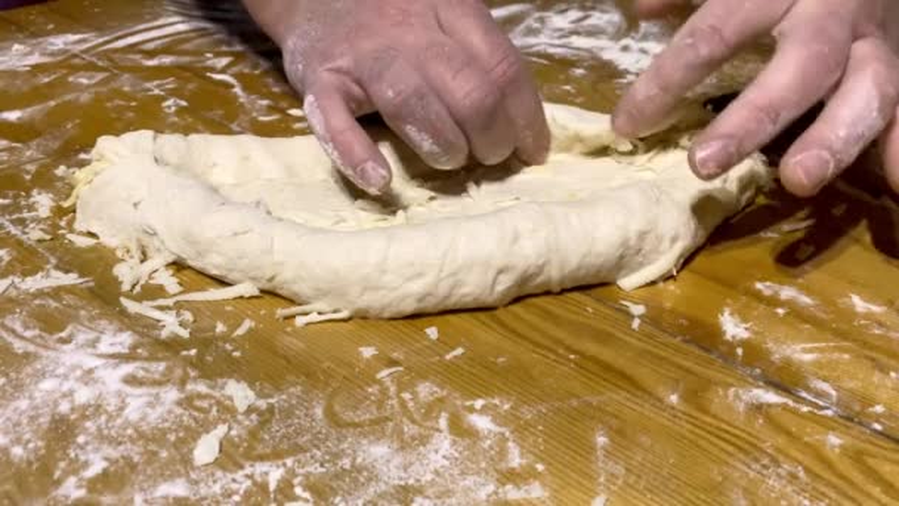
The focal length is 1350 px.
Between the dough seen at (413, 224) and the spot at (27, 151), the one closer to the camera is the dough seen at (413, 224).
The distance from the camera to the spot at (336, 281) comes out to 53.0 cm.
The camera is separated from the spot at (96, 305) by 54.9 cm.
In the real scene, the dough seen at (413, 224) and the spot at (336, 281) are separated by 4.3 cm, point to point.
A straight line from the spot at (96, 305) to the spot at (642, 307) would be 22.2 cm long.
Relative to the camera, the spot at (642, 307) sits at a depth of 54.9 cm.
